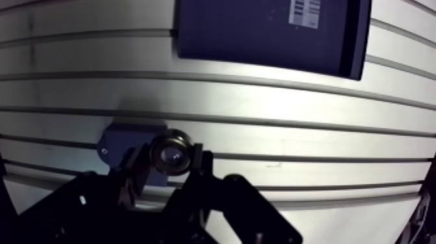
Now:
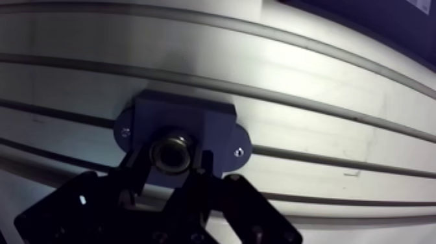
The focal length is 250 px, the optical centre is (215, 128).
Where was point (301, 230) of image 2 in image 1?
hidden
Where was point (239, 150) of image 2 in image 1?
hidden
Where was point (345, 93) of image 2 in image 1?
[248, 106]
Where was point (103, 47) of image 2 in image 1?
[82, 99]
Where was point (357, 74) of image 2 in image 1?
[255, 91]
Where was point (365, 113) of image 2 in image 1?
[271, 118]
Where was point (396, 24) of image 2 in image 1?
[283, 46]
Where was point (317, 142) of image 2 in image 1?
[234, 144]
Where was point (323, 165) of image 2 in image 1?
[245, 160]
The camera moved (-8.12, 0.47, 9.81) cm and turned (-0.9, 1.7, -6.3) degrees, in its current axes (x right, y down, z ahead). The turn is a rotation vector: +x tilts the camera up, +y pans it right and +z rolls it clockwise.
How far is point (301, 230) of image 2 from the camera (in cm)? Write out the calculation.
In image 1: hidden, so can't triangulate
Depth by eye ≈ 24.9 cm
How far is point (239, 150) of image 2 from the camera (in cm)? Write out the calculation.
In image 1: hidden, so can't triangulate
Depth by eye ≈ 21.0 cm
